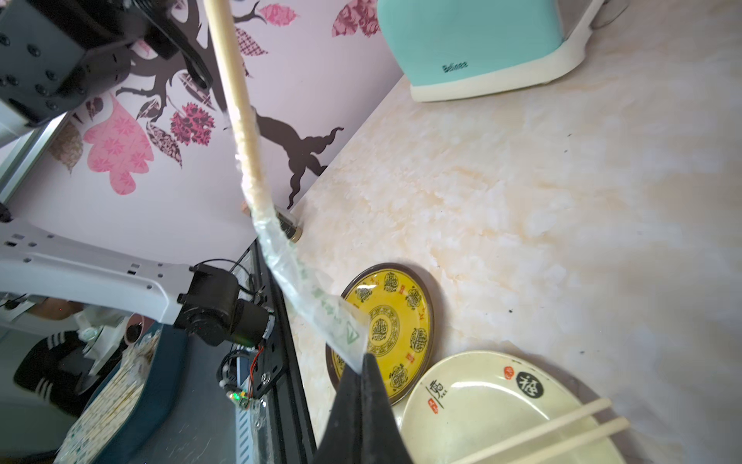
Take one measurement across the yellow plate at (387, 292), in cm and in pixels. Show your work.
True size ≈ 13.7 cm
Edge pixels: (372, 266), (421, 374)
Apparent size = √((421 - 372)² + (374 - 266)²) = 119 px
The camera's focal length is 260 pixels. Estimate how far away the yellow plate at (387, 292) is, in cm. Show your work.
Distance from the camera = focal length × true size / apparent size = 260 × 13.7 / 119 = 29.9 cm
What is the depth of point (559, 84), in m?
0.323
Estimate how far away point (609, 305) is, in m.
0.194
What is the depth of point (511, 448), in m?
0.180
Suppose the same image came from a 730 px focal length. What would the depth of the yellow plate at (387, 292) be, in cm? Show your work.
Distance from the camera = focal length × true size / apparent size = 730 × 13.7 / 119 = 84.0 cm
